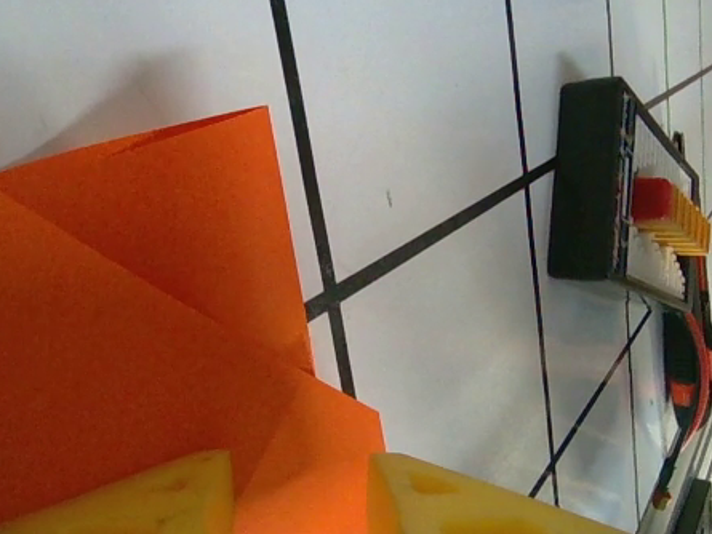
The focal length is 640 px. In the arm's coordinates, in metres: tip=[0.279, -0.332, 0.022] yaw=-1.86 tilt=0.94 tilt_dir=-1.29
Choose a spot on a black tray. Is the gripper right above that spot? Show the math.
Black tray: pixel (610, 186)
Where the gripper would land: (277, 477)
Offset right in the picture ≈ 0.151 m
Offset up in the picture ≈ 0.054 m
Picture right, in the arm's axes = (cos(yaw), sin(yaw)) = (cos(-1.86), sin(-1.86)) = (-0.285, -0.958)
Picture up, in the arm's axes = (-sin(yaw), cos(yaw)) = (0.958, -0.285)
Move = offset right · picture right + offset up · picture up = 0.151 · (-0.285, -0.958) + 0.054 · (0.958, -0.285) = (0.009, -0.160) m
New position = tip + move = (0.279, -0.332) + (0.009, -0.160) = (0.288, -0.492) m
Length of the move = √(0.009² + (-0.160)²) = 0.160 m
Lined up (within 0.02 m)? 0.160 ≥ 0.02, so no
